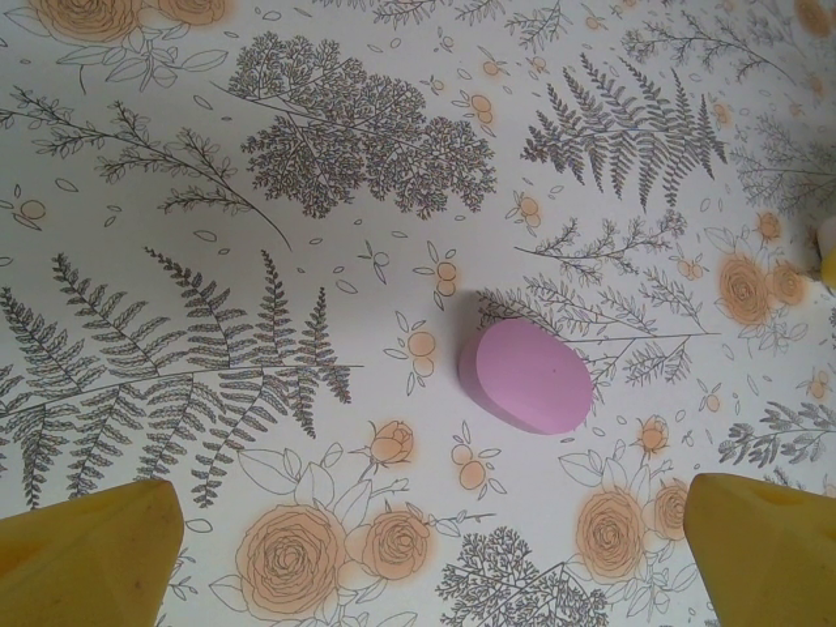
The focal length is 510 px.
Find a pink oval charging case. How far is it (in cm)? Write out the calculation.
Location: (525, 378)
Endpoints: (509, 413), (558, 340)
Size in pixels = √((558 − 509)² + (413 − 340)²) = 88 px
Actual size ≈ 3.9 cm
Depth = focal length × actual size ÷ size in pixels = 510 × 3.9 ÷ 88 = 22.6 cm
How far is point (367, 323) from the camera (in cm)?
22.0
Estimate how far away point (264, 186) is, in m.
0.217
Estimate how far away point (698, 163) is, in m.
0.317
